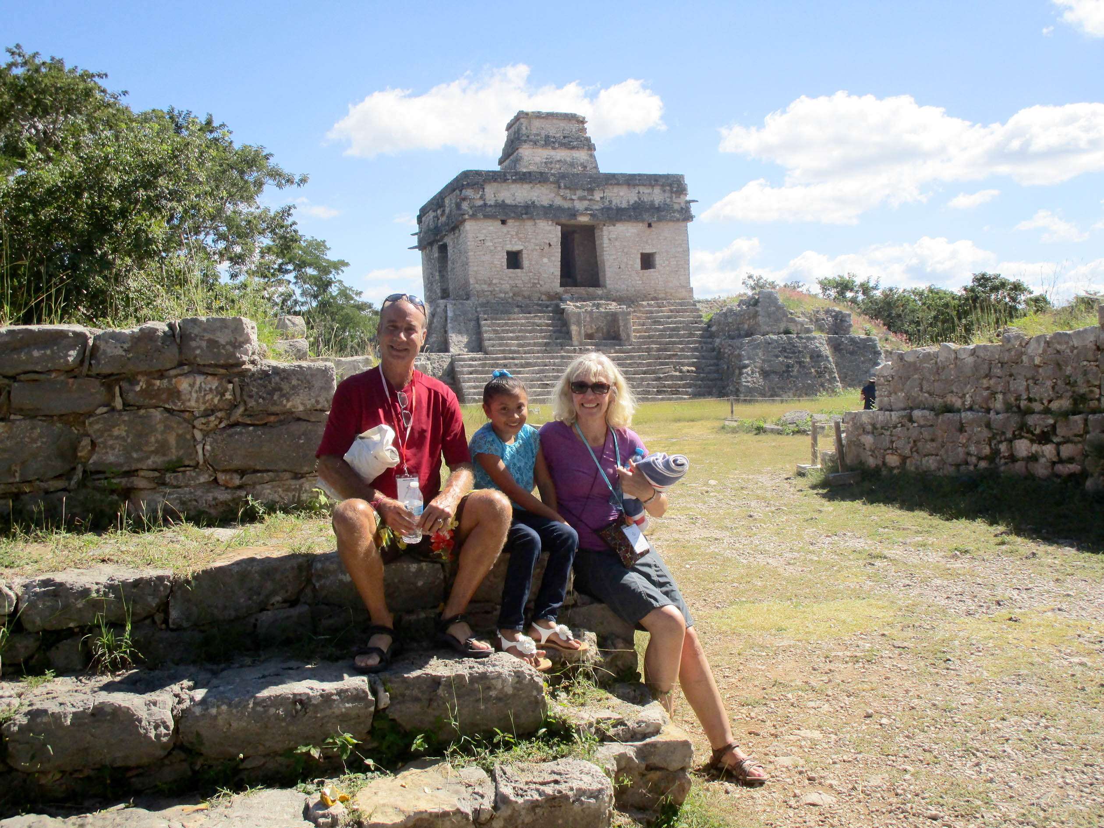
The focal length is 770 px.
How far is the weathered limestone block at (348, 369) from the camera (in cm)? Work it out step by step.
Edge pixels: (328, 360), (373, 360)
Physical size ~ 34.7 cm
Size in pixels = 373 - 328 = 45 px
Depth = focal length * physical size / size in pixels = 770 * 34.7 / 45 = 593.8 cm
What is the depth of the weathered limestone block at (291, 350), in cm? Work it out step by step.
Edge pixels: (270, 348), (308, 348)
Physical size ~ 28.4 cm
Size in pixels = 308 - 270 = 38 px
Depth = focal length * physical size / size in pixels = 770 * 28.4 / 38 = 575.5 cm
